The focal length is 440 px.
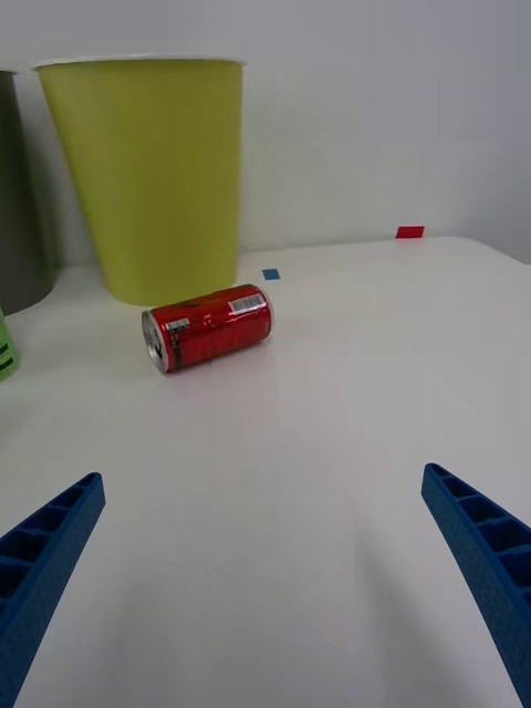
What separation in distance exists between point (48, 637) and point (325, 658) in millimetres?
120

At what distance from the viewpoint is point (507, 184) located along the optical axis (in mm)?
666

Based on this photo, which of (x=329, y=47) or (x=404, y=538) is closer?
(x=404, y=538)

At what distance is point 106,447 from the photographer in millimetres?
290

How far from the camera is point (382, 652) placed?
180 mm

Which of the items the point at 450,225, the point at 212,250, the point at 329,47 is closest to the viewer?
the point at 212,250

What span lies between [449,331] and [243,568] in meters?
0.308

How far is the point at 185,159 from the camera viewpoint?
0.408 m

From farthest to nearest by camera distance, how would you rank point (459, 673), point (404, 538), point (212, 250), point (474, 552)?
1. point (212, 250)
2. point (404, 538)
3. point (459, 673)
4. point (474, 552)

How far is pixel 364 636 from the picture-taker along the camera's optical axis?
0.185m

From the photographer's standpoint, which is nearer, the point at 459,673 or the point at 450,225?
the point at 459,673

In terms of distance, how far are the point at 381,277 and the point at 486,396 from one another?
0.252 m

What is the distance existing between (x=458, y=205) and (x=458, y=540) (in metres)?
0.672

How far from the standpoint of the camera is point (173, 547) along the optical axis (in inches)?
8.84

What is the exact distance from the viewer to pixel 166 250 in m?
0.451

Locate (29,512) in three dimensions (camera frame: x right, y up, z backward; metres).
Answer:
(-0.134, -0.090, -0.245)

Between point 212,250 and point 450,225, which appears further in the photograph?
point 450,225

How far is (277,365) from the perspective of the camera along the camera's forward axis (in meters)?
0.372

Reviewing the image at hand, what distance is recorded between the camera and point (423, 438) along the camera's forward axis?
290mm

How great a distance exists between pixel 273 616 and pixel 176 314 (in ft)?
0.743

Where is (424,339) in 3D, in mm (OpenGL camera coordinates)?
(151, 15, -407)

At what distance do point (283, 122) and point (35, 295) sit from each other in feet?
1.259

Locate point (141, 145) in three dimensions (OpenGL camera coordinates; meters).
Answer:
(-0.111, 0.190, -0.391)
